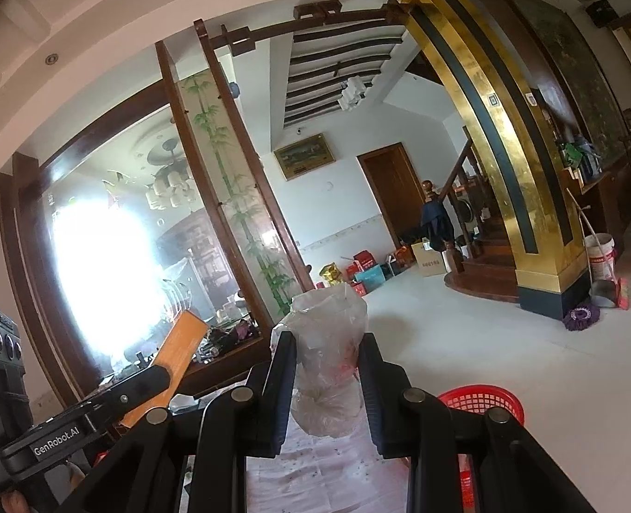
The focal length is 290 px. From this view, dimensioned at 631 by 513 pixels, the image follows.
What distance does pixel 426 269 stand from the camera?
3.62m

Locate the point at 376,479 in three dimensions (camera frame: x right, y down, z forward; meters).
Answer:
(0.097, 0.360, 0.348)

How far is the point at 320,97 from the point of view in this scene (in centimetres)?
382.0

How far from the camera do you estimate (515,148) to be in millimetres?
1325

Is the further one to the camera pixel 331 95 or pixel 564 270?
pixel 331 95

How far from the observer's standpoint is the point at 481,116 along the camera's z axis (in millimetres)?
1461

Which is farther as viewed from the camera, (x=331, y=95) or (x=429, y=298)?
(x=331, y=95)

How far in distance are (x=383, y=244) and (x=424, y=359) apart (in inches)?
126.16

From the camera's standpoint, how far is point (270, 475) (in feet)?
1.50

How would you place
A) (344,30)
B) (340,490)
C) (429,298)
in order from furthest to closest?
(429,298) > (344,30) > (340,490)

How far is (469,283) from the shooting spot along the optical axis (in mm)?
2641

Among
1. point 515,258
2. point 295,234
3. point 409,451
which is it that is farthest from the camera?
point 295,234

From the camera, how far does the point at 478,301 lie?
2.32 metres

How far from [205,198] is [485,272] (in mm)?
2600

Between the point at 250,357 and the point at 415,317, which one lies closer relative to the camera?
the point at 250,357

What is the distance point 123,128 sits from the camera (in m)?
1.23

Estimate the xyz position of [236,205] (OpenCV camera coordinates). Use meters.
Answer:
(-0.381, -0.245, 1.324)

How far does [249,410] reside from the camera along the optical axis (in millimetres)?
68

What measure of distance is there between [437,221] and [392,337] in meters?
1.31

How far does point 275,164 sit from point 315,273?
6.555 ft

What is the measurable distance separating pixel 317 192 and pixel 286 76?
7.640 ft

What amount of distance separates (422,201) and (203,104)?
15.054ft

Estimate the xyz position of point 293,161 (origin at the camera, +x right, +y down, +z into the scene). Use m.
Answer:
(-0.386, -1.639, 4.733)
